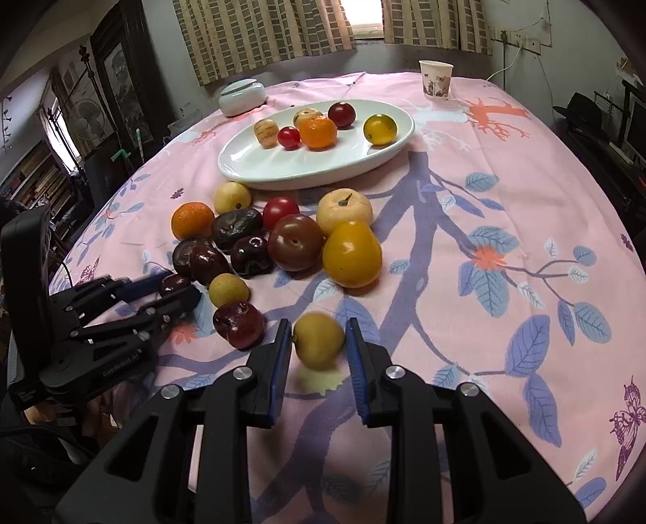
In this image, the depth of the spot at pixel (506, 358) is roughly 104mm.
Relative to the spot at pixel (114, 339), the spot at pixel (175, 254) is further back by 98mm.
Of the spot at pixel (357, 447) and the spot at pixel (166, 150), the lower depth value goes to the spot at pixel (357, 447).
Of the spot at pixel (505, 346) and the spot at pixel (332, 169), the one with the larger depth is the spot at pixel (332, 169).
